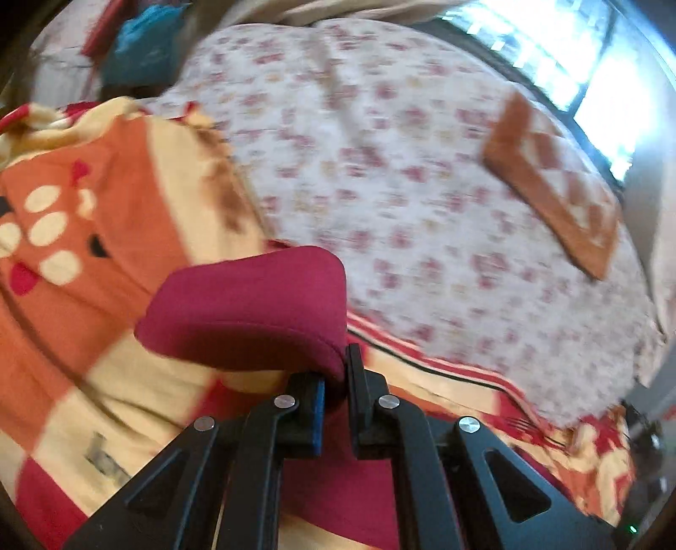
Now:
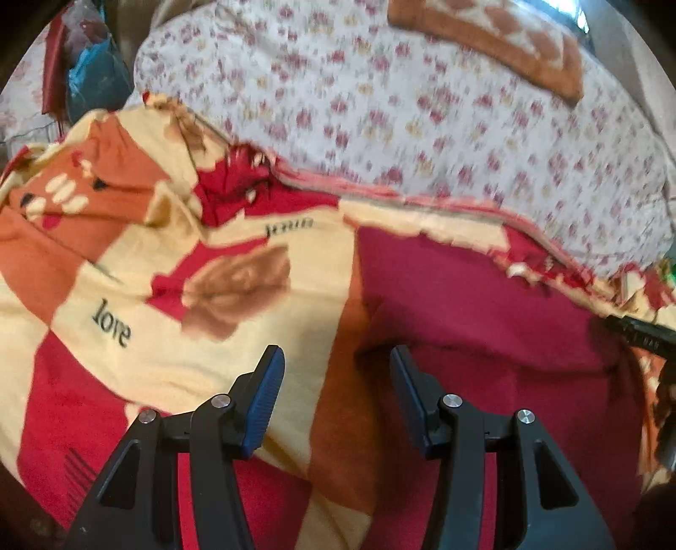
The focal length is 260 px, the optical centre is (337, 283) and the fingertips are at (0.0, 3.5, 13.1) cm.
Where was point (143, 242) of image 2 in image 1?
[147, 362]
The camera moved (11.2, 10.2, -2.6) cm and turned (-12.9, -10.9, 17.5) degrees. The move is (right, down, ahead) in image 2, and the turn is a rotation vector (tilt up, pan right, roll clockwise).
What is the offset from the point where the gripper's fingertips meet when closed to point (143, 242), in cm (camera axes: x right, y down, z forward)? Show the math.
Same point in image 1: (147, 362)
Lens distortion: too large to triangulate
Estimated depth ~ 21.7 cm
Right of the camera ~ -20.7 cm
Down from the camera ~ -4.3 cm
From the fingertips = (right, down, depth) - fingertips = (-20.7, -4.3, 21.7) - (0.0, 3.5, 13.1) = (-20.7, -7.8, 8.6) cm
Between the fingers? no
